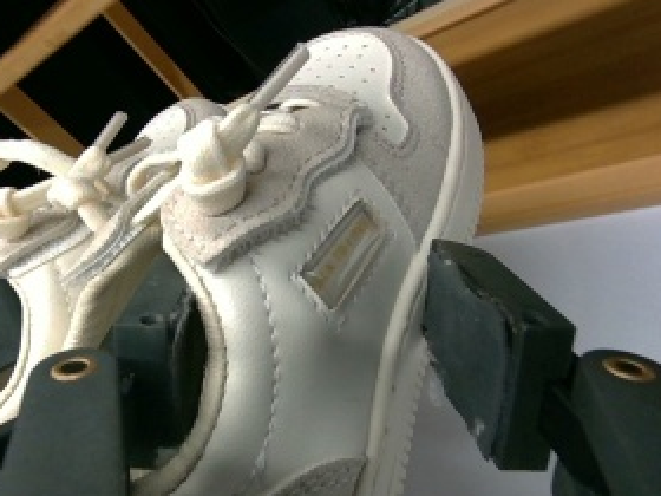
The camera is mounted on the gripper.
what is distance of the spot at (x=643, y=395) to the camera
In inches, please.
About 2.6 inches from the camera.
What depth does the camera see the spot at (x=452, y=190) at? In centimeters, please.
The camera is 11.6 centimeters from the spot at (x=452, y=190).
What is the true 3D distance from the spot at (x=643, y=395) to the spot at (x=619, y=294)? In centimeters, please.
About 16.6 centimeters apart.
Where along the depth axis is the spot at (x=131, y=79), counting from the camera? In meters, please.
Looks like 1.564 meters.
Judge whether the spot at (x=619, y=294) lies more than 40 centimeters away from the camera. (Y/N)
N
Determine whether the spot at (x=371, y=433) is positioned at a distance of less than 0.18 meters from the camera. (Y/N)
Y
